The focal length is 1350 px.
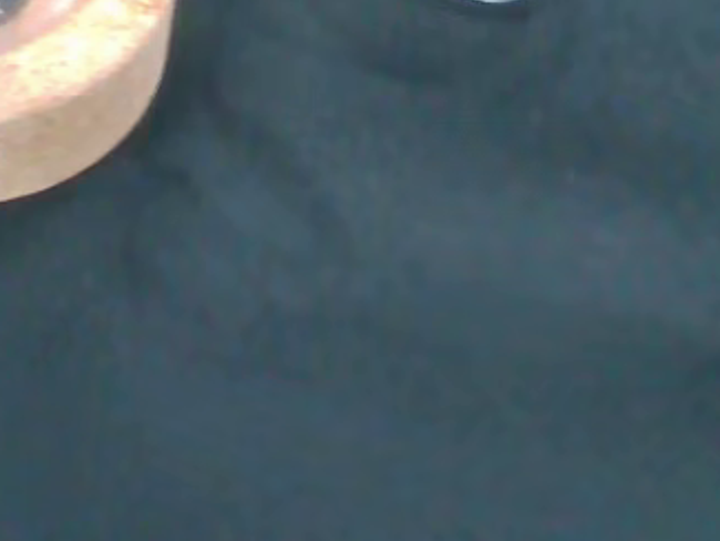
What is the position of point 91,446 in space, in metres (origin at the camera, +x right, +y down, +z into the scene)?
(-0.044, 0.029, 0.223)

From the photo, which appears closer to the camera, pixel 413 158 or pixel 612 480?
pixel 612 480

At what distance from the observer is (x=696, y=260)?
0.869 ft

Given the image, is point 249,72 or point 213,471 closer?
point 213,471

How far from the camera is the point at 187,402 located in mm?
230

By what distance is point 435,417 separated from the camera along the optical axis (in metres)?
0.24

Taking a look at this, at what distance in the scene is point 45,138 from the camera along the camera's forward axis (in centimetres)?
22.6

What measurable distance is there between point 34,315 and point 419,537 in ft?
0.25

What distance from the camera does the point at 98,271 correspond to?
23.6 centimetres

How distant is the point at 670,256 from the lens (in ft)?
0.87

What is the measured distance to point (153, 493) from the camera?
8.72 inches

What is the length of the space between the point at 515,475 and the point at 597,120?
0.08 meters

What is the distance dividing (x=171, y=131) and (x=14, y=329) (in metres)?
0.05

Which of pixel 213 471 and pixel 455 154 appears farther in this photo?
pixel 455 154

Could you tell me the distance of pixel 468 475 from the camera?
0.772 ft

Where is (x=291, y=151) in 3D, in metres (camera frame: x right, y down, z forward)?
(-0.013, -0.023, 0.255)

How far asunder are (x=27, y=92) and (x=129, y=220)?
35 mm

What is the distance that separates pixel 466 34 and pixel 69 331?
0.341 feet

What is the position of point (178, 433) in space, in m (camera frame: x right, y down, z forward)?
(-0.030, 0.027, 0.227)

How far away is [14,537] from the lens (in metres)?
0.21
